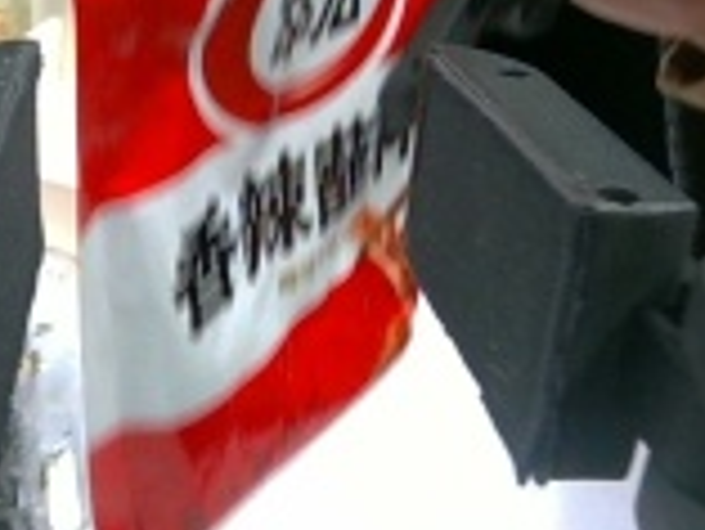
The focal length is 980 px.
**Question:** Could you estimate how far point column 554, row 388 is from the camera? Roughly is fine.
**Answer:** approximately 9 centimeters

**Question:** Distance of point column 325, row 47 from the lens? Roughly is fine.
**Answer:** approximately 21 centimeters

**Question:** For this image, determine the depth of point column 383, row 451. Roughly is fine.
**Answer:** approximately 39 centimeters

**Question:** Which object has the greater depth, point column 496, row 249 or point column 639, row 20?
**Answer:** point column 639, row 20

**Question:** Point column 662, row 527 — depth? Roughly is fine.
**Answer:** approximately 9 centimeters

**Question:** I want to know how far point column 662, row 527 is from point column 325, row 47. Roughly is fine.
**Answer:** approximately 14 centimeters

